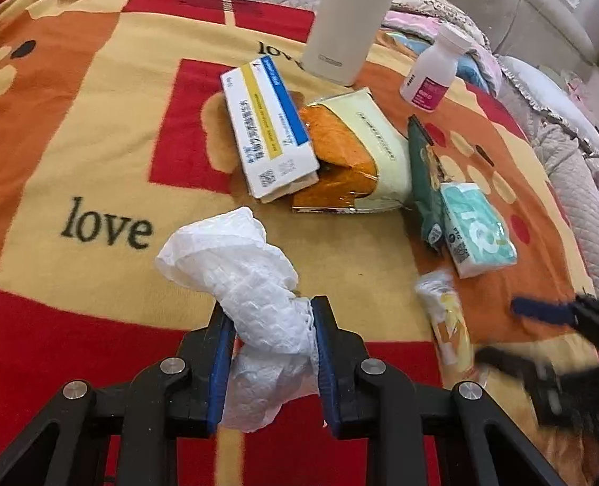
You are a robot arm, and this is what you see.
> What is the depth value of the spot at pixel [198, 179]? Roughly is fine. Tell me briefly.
Depth: 19 cm.
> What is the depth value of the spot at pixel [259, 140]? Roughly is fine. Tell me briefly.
Depth: 19 cm.
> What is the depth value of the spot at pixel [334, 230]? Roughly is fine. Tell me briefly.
Depth: 21 cm.
